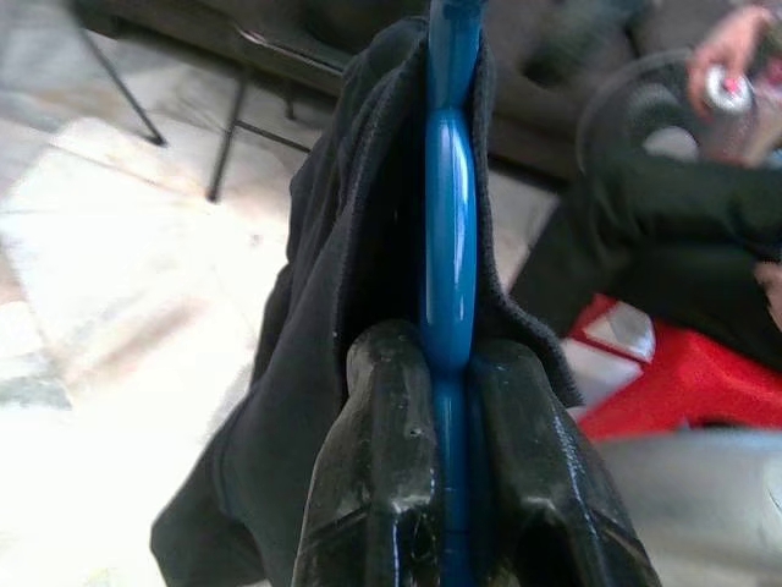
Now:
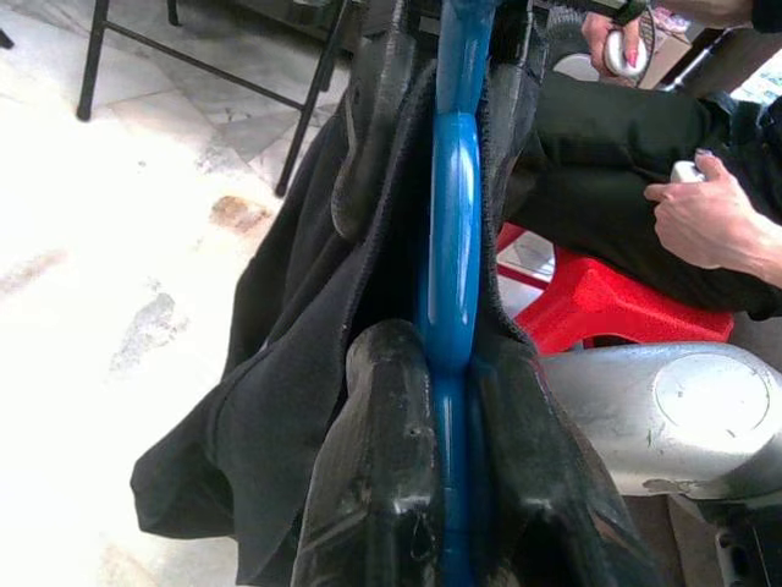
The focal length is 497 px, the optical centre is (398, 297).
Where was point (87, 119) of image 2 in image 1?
[216, 201]
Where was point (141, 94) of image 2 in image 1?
[260, 179]
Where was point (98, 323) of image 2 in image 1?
[210, 380]
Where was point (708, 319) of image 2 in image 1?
out of view
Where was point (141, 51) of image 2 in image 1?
[262, 143]
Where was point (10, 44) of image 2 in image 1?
[161, 142]
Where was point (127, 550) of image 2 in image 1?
out of view
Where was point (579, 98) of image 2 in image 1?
[674, 175]
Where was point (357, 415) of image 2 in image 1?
on the gripper
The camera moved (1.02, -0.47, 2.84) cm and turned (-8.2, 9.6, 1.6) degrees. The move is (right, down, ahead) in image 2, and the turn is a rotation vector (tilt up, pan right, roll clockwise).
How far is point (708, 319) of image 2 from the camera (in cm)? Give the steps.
Match in image 1: out of view, so can't triangulate
Depth by eye ≈ 70.5 cm
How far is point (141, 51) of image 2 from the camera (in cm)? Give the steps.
Match in image 1: (262, 143)
Lens distortion: small
Without the rotation = (262, 143) rotated by (8.2, -9.6, -1.6) degrees = (150, 53)
Shift in x = 150 - 141 = 9 px, too small to triangulate
Depth by eye ≈ 110.4 cm
